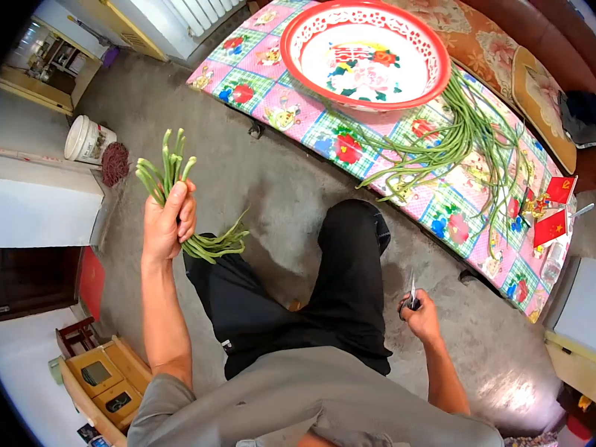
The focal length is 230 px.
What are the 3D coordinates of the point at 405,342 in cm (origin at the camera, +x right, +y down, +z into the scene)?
(49.2, 55.9, 87.6)

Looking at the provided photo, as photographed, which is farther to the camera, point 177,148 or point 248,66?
point 248,66

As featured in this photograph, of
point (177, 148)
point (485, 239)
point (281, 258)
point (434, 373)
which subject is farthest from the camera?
point (281, 258)

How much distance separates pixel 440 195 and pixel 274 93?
17.25 inches

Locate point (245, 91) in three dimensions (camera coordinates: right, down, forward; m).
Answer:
(-0.133, -0.322, 0.486)

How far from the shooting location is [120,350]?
1044mm

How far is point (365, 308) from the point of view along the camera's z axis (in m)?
0.450

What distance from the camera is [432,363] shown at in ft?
1.182

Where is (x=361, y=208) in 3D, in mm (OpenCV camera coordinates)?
(131, -31, 459)

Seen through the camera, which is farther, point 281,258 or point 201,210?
point 201,210

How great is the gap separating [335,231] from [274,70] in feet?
1.386

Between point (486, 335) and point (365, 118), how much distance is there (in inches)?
48.28

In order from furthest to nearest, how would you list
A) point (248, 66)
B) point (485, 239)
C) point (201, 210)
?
1. point (201, 210)
2. point (248, 66)
3. point (485, 239)

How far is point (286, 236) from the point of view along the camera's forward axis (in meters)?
0.963

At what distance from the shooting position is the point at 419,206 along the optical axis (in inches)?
16.55

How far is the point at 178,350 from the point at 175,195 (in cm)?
27.8

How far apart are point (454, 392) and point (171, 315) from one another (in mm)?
569

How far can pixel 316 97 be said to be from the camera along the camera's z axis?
0.456 meters

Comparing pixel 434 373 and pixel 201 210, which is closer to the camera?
pixel 434 373

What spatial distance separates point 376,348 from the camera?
44.5 cm

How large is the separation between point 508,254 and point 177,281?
1332 mm

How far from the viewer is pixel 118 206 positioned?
1.125 m

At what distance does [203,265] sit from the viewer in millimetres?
540
